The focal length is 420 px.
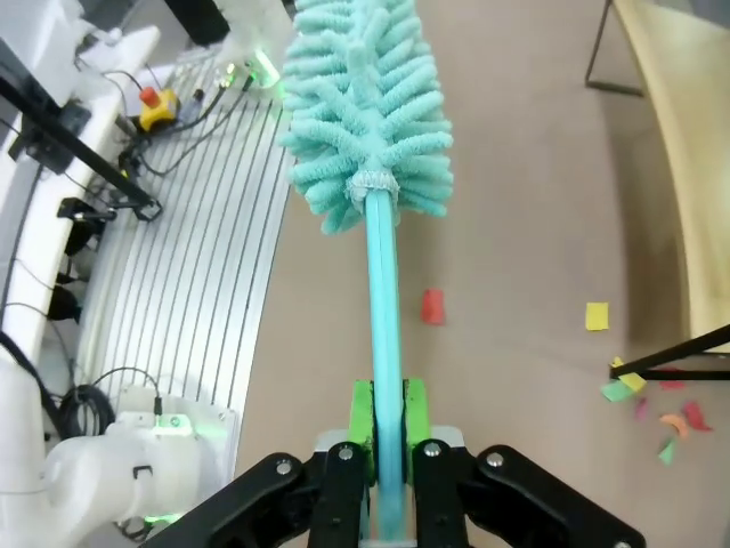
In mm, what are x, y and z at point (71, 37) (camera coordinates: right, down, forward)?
(-794, -699, 822)

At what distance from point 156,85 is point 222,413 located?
0.877 m

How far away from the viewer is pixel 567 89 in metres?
0.446

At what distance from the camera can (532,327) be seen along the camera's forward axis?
1.288 ft

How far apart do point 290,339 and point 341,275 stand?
3.79 inches

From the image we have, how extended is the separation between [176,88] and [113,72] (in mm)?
221

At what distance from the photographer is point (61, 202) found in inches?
29.67

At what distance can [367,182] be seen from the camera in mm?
159

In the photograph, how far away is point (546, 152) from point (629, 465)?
0.355 metres

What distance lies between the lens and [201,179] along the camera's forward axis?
78.4cm

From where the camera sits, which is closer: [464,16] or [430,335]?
[430,335]

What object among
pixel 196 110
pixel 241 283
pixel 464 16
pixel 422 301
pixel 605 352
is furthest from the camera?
pixel 196 110

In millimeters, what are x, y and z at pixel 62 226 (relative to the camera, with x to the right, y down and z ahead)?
(-619, -125, 732)

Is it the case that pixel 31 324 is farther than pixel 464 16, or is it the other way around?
pixel 31 324

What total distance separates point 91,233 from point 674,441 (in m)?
1.089

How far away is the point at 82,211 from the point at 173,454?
23.11 inches

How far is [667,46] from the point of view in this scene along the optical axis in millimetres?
256

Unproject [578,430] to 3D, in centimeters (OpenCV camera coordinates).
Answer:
(22.0, 14.2, 34.7)

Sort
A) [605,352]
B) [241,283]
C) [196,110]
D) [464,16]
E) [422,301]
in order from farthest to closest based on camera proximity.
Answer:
1. [196,110]
2. [241,283]
3. [464,16]
4. [422,301]
5. [605,352]

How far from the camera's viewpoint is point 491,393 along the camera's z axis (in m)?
0.390

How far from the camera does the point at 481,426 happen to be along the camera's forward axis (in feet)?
1.256

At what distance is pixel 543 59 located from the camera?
18.43 inches
